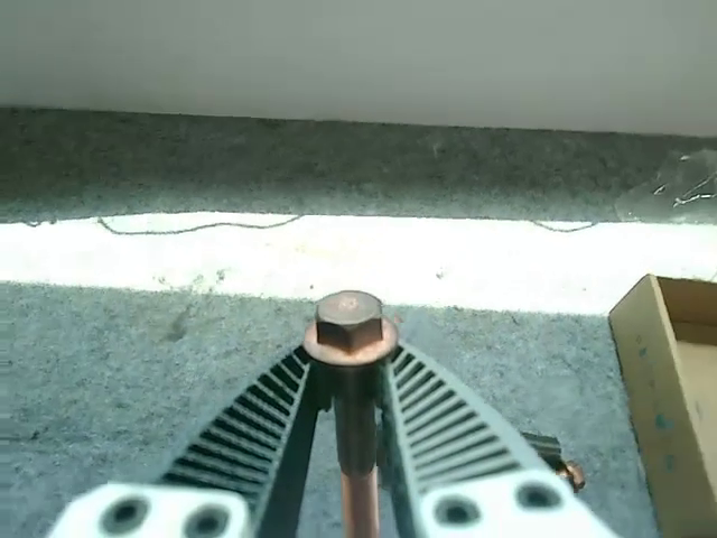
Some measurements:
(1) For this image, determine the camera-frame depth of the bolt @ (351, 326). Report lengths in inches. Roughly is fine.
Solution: About 4in
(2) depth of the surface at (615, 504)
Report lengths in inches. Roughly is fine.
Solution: About 11in
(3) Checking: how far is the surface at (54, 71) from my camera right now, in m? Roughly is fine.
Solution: About 0.42m
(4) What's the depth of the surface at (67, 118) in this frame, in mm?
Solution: About 459mm
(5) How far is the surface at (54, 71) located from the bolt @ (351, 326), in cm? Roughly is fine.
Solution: About 43cm
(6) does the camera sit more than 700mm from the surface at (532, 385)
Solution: No
